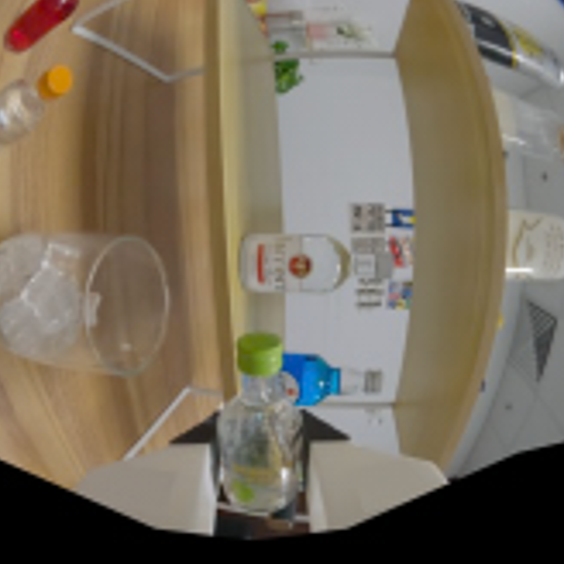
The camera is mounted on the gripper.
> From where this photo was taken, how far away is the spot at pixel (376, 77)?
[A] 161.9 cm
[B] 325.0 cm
A
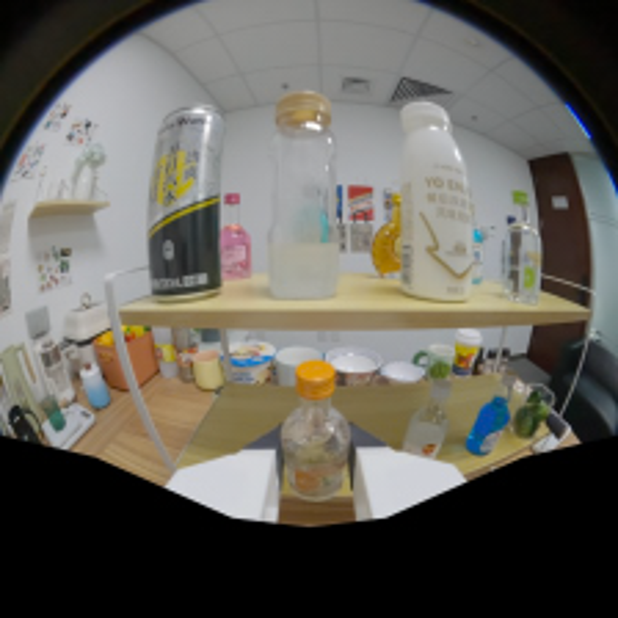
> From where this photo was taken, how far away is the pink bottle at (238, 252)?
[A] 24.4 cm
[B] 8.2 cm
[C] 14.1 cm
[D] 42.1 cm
A
